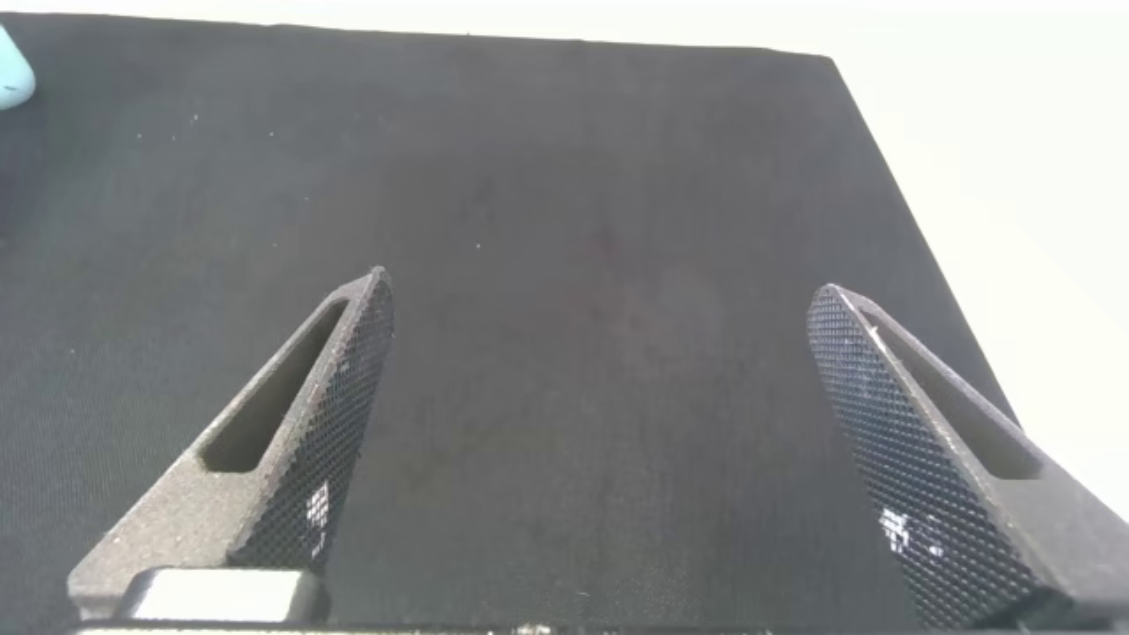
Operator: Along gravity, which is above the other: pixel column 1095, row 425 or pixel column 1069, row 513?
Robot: pixel column 1069, row 513
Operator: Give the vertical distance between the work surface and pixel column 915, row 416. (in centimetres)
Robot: 22.0
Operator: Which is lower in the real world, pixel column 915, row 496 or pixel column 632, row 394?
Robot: pixel column 632, row 394
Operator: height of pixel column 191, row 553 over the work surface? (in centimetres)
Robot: 22.7
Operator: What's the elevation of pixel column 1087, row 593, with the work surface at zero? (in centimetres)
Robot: 23.1
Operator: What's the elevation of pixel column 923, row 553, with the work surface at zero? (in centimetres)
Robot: 21.0
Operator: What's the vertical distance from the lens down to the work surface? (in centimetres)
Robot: 30.0
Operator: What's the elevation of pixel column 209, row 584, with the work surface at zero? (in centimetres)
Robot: 22.9
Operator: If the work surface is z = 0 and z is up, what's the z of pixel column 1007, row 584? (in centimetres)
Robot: 22.4
